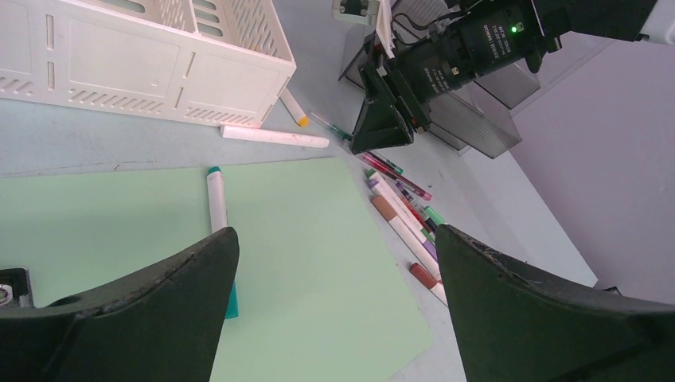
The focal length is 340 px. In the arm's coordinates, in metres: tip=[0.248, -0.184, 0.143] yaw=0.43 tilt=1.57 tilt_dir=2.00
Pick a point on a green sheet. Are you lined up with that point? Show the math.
Green sheet: at (329, 325)
Going straight down, the gripper lands at: (232, 321)
Gap right in the picture ≈ 0.078 m
Gap up in the picture ≈ 0.010 m
Picture right, in the arm's axes = (cos(yaw), sin(yaw)) = (cos(0.43), sin(0.43)) = (0.909, 0.417)
Picture up, in the arm's axes = (-sin(yaw), cos(yaw)) = (-0.417, 0.909)
Move = gap right × picture right + gap up × picture up = 0.078 × (0.909, 0.417) + 0.010 × (-0.417, 0.909) = (0.067, 0.042) m
Goal = tip + move = (0.248, -0.184) + (0.067, 0.042) = (0.315, -0.142) m
Length of the move = √(0.067² + 0.042²) = 0.079 m
Lined up (within 0.02 m)? 0.079 ≥ 0.02, so no
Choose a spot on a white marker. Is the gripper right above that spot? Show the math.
White marker: at (237, 133)
Going straight down, the gripper lands at: (232, 321)
Gap right in the picture ≈ -0.032 m
Gap up in the picture ≈ 0.166 m
Picture right, in the arm's axes = (cos(yaw), sin(yaw)) = (cos(0.43), sin(0.43)) = (0.909, 0.417)
Picture up, in the arm's axes = (-sin(yaw), cos(yaw)) = (-0.417, 0.909)
Move = gap right × picture right + gap up × picture up = -0.032 × (0.909, 0.417) + 0.166 × (-0.417, 0.909) = (-0.098, 0.138) m
Goal = tip + move = (0.248, -0.184) + (-0.098, 0.138) = (0.150, -0.046) m
Length of the move = √((-0.098)² + 0.138²) = 0.169 m
Lined up (within 0.02 m)? 0.169 ≥ 0.02, so no
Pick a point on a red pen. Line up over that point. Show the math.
Red pen: at (368, 159)
Going straight down, the gripper lands at: (232, 321)
Gap right in the picture ≈ 0.126 m
Gap up in the picture ≈ 0.217 m
Picture right, in the arm's axes = (cos(yaw), sin(yaw)) = (cos(0.43), sin(0.43)) = (0.909, 0.417)
Picture up, in the arm's axes = (-sin(yaw), cos(yaw)) = (-0.417, 0.909)
Move = gap right × picture right + gap up × picture up = 0.126 × (0.909, 0.417) + 0.217 × (-0.417, 0.909) = (0.024, 0.250) m
Goal = tip + move = (0.248, -0.184) + (0.024, 0.250) = (0.272, 0.066) m
Length of the move = √(0.024² + 0.250²) = 0.251 m
Lined up before the move (within 0.02 m)? 0.251 ≥ 0.02, so no
